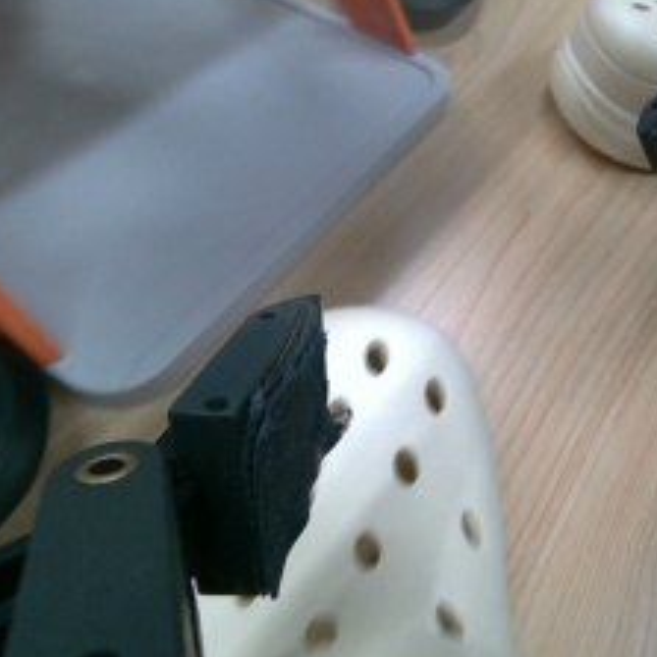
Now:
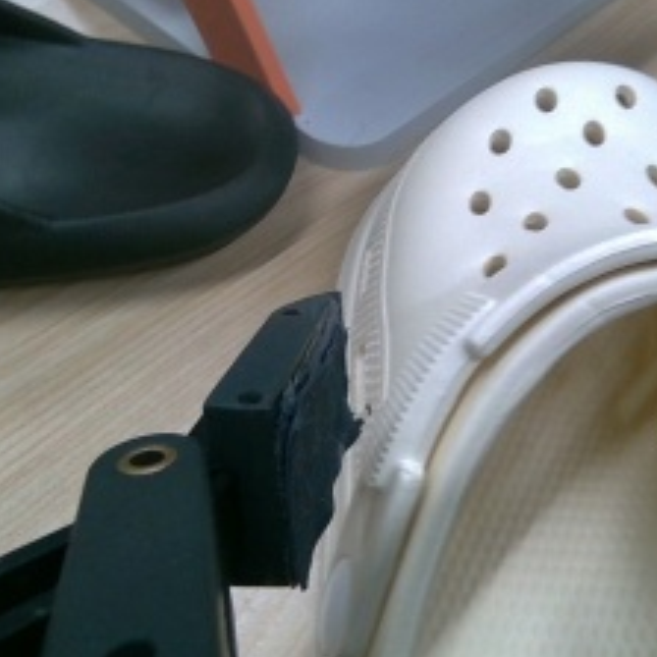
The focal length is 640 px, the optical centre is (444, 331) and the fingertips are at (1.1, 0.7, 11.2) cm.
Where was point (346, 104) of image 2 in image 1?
[116, 335]
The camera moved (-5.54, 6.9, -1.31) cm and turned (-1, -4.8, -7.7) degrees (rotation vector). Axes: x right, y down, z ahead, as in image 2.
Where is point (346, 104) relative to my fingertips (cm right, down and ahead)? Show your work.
Match in image 1: (116, 335)
Lens distortion: small
Without the rotation = (116, 335) rotated by (1, 4.8, 7.7) degrees = (184, 285)
Disparity in y = 285 - 104 = 181 px
Pixels from centre = 285 - 331 = -46 px
Depth = (focal length · move down - pixels from centre · move ahead) / disparity = (640 · 6.9 - (-46) · (-1.31)) / 181 = (4416 - 60.26) / 181 = 4355.74 / 181 = 24.1 cm
Right of the camera = (x - centre x) · depth / focal length = (346 - 444) · 24.1 / 640 = -3.7 cm
Down from the camera = (y - centre y) · depth / focal length = (104 - 331) · 24.1 / 640 = -8.5 cm
Offset = (right, down, depth) - fingertips = (-3.7, -8.5, 24.1) - (1.1, 0.7, 11.2) = (-4.8, -9.2, 12.9) cm
Would the fingertips close on that exact spot? no
